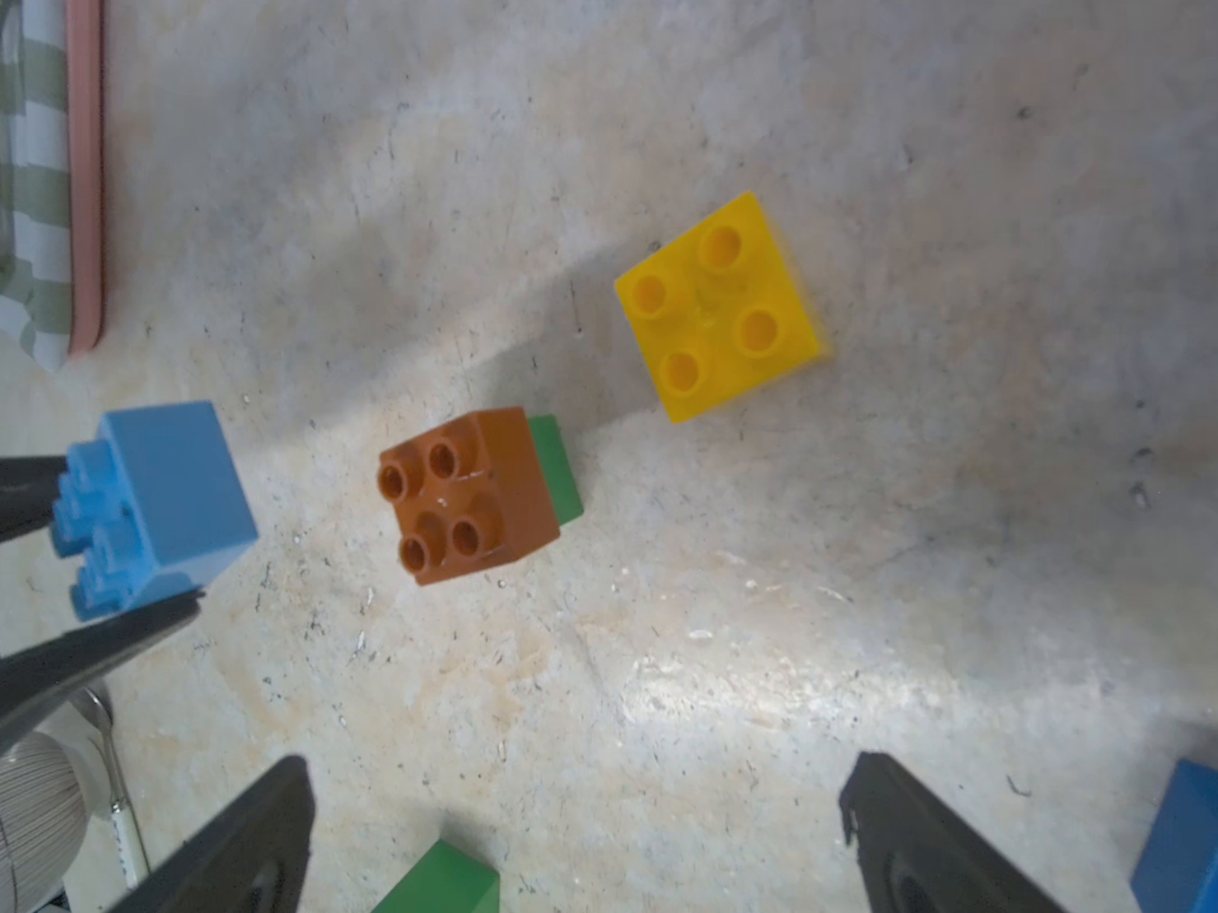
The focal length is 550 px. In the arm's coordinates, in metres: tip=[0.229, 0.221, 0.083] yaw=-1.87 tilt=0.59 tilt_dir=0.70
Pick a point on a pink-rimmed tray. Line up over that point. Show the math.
Pink-rimmed tray: pixel (84, 138)
Where the gripper would land: (718, 604)
Offset right in the image ≈ -0.308 m
Offset up in the image ≈ 0.159 m
Image right, in the arm's axes = (cos(yaw), sin(yaw)) = (cos(-1.87), sin(-1.87)) = (-0.295, -0.956)
Image up, in the arm's axes = (-sin(yaw), cos(yaw)) = (0.956, -0.295)
Move = offset right × image right + offset up × image up = -0.308 × (-0.295, -0.956) + 0.159 × (0.956, -0.295) = (0.243, 0.248) m
Target = tip + move = (0.229, 0.221) + (0.243, 0.248) = (0.472, 0.469) m
Distance to move = √(0.243² + 0.248²) = 0.347 m
Lined up before the move (within 0.02 m)? 0.347 ≥ 0.02, so no
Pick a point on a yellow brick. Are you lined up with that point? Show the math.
Yellow brick: pixel (725, 305)
Where the gripper would land: (718, 604)
Offset right in the image ≈ 0.010 m
Offset up in the image ≈ 0.074 m
Image right, in the arm's axes = (cos(yaw), sin(yaw)) = (cos(-1.87), sin(-1.87)) = (-0.295, -0.956)
Image up, in the arm's axes = (-sin(yaw), cos(yaw)) = (0.956, -0.295)
Move = offset right × image right + offset up × image up = 0.010 × (-0.295, -0.956) + 0.074 × (0.956, -0.295) = (0.068, -0.031) m
Target = tip + move = (0.229, 0.221) + (0.068, -0.031) = (0.297, 0.190) m
Distance to move = √(0.068² + (-0.031)²) = 0.075 m
Lined up (within 0.02 m)? 0.075 ≥ 0.02, so no
